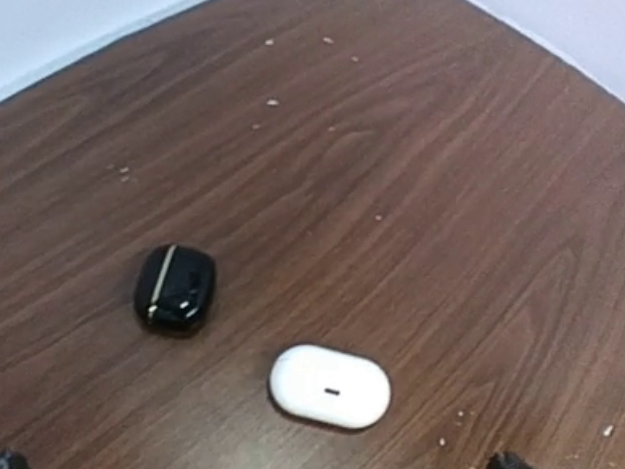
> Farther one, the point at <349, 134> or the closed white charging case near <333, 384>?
point at <349, 134>
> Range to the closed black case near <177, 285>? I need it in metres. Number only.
0.307
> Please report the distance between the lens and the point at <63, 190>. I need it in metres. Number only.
0.358
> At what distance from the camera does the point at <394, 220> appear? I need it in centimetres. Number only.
38.7
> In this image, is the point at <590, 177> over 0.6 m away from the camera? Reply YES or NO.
NO.
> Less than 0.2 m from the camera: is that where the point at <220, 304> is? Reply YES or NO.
NO.
